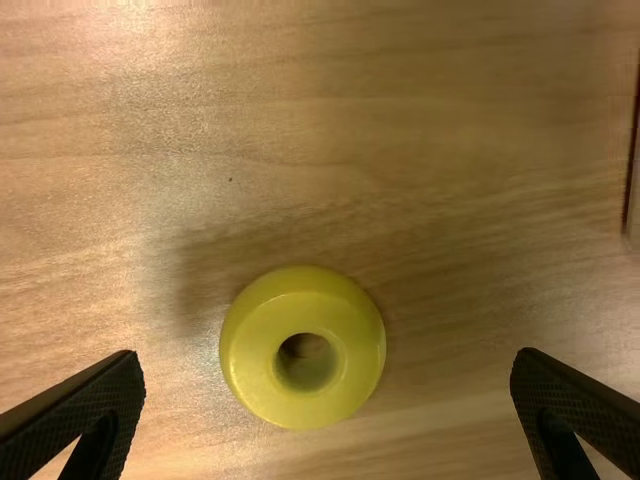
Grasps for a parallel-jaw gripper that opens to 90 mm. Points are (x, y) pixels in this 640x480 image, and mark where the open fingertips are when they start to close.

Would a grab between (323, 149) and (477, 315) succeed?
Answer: No

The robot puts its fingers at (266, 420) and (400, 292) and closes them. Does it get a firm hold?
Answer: Yes

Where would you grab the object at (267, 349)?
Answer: [[187, 339], [412, 325]]

